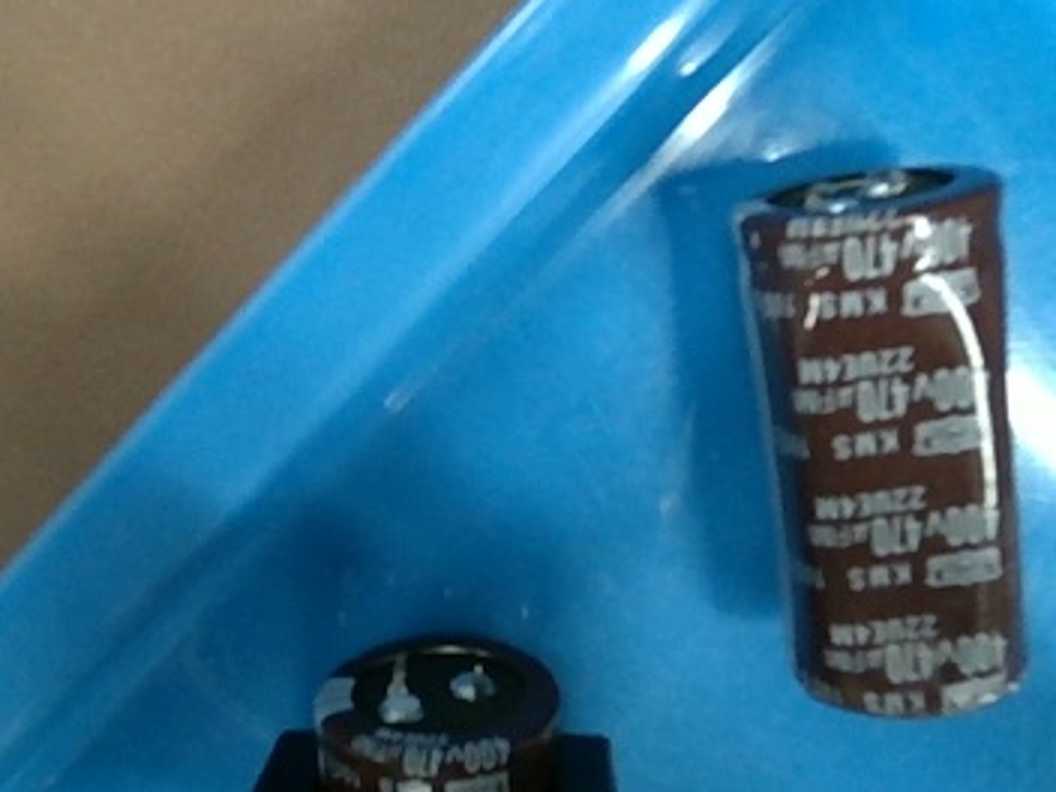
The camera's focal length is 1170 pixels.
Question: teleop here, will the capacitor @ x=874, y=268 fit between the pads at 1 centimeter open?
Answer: No

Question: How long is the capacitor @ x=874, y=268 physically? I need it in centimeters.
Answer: 6.4 centimeters

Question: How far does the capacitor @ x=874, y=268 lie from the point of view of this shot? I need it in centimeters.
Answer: 12.2 centimeters

